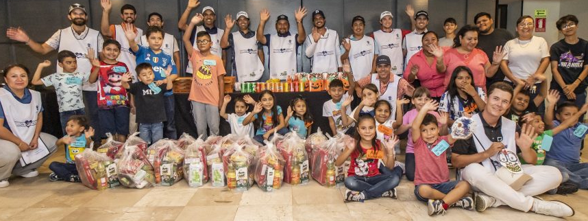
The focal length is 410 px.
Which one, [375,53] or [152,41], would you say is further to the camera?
[375,53]

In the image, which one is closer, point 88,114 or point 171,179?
point 171,179

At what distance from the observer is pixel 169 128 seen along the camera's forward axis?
17.5 feet

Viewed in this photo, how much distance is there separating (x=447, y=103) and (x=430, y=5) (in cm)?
418

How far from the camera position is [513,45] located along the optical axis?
5.08 m

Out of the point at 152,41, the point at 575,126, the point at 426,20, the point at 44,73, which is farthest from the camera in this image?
the point at 44,73

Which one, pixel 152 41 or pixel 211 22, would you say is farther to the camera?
pixel 211 22

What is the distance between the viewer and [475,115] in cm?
347

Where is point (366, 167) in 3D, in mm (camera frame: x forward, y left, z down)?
(3684, -648, 513)

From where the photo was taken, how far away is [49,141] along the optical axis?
15.2ft

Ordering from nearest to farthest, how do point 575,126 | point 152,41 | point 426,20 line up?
1. point 575,126
2. point 152,41
3. point 426,20

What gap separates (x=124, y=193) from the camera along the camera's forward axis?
3.85m

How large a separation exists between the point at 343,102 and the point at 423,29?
2.31 metres

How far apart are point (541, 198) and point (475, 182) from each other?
0.77 meters

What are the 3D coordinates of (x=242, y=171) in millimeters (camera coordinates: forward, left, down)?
(3843, 484, 574)

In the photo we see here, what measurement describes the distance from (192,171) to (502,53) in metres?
3.77

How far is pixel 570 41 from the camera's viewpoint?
17.1ft

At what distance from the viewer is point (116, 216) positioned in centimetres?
327

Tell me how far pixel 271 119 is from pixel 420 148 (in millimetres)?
2083

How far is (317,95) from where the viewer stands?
18.0 feet

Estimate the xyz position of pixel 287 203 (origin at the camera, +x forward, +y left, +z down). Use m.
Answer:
(3.51, 0.06, 0.79)

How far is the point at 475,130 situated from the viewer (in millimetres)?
3400

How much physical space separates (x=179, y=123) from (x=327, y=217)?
311cm
